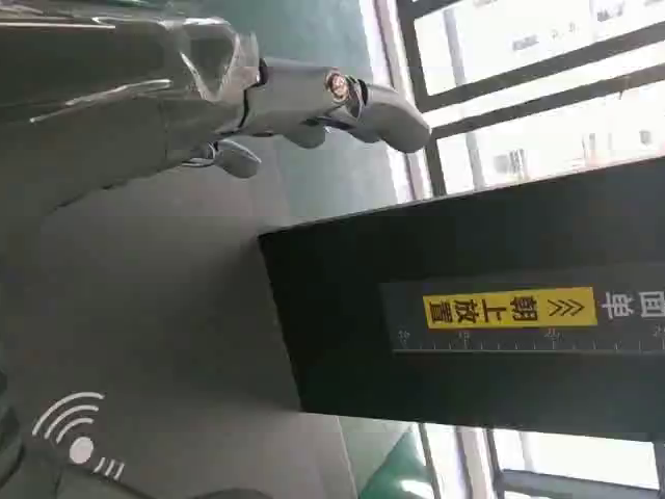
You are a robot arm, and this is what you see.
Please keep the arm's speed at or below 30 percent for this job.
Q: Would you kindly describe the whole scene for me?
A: The view is turned on its side and looks along a grey robotic hand with jointed fingers. A dark panel with Chinese characters stands out against a plain grey surface, and a white symbol with curved lines is at the lower left. Dark-framed windows let in bright light, and some green is visible in the background.
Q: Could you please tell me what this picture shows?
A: A grey robotic hand reaches over a grey surface near a dark panel with Chinese writing on it, with bright windows beyond.
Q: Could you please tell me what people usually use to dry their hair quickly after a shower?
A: A hairdryer
Q: distance from camera to the yellow label at [511, 308]?
A: 0.202 m or so.
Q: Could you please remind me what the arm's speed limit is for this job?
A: 30 percent
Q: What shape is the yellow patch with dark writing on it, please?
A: A rectangle
Q: Pixel [490, 364] and the white wireless symbol at [82, 451]: distance?
A: Just about 0.177 m.
